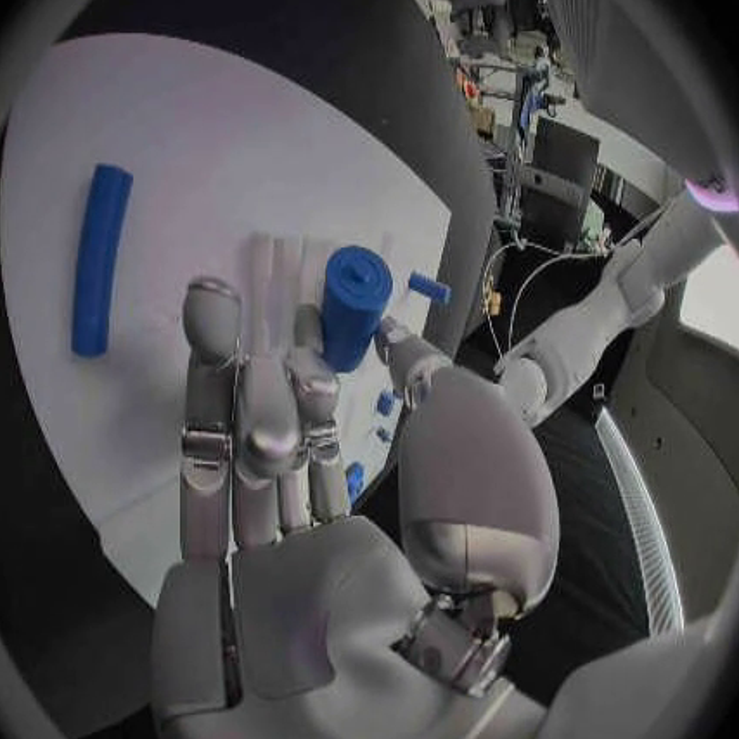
pixel (381, 466) camera depth	0.408 m.
pixel (381, 466) ↔ pixel (442, 331) distance	0.232 m.
camera proximity pixel (442, 331) vs pixel (293, 142)	Pixel (293, 142).
depth of pixel (147, 431)	0.078 m.
pixel (326, 137) depth beyond pixel (168, 395)	0.021 m.
pixel (494, 305) observed depth	1.610 m.
Distance (pixel (326, 137), pixel (147, 431))	0.155 m.
